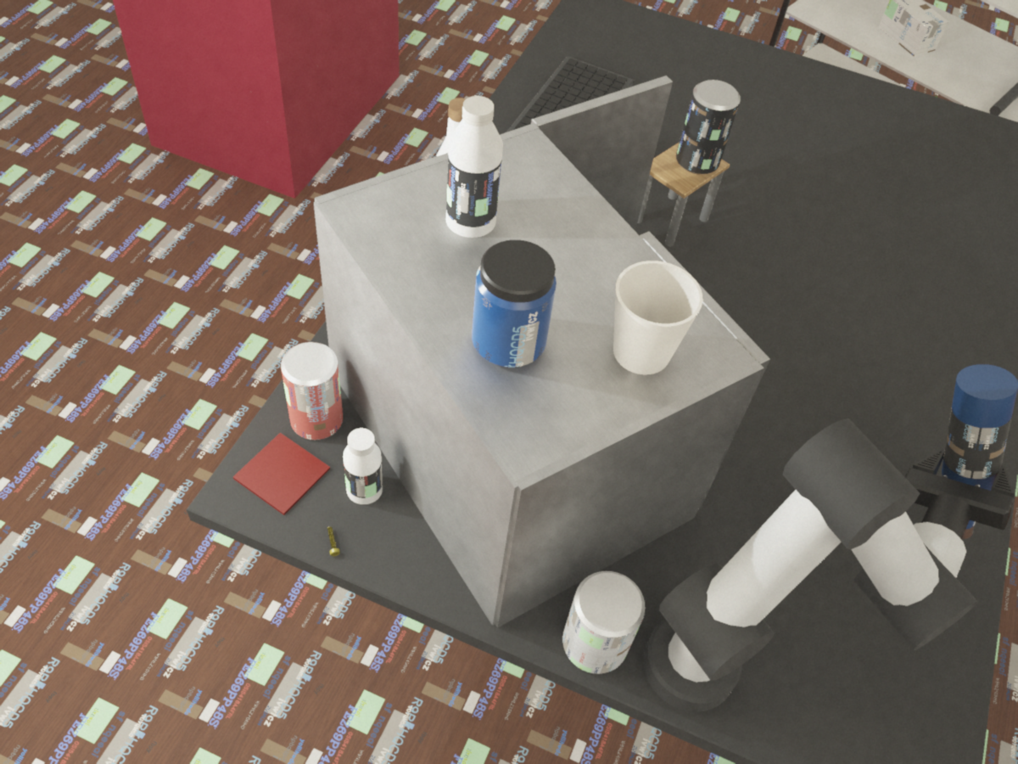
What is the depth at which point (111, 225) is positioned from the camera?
241.6 centimetres

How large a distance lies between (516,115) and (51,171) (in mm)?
1449

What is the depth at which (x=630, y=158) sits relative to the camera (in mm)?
1330

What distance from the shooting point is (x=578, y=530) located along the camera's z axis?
40.64 inches

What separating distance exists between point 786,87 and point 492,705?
1.23 metres

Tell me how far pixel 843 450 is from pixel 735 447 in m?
0.43

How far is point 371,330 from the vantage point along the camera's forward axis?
1.08 m

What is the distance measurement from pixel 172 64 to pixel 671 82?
4.980 ft

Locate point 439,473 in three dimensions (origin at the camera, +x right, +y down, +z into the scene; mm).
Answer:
(-76, 98, 1065)

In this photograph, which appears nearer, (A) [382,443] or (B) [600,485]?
(B) [600,485]

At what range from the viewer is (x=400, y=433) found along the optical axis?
1.14 m

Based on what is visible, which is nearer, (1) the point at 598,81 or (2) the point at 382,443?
(2) the point at 382,443

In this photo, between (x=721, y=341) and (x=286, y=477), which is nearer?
(x=721, y=341)

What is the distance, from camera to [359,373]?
1192 mm

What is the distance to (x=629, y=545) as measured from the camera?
1.16 meters

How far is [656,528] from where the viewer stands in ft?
3.84

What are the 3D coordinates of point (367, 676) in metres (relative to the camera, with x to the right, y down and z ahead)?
(-0.257, 0.534, 1.794)
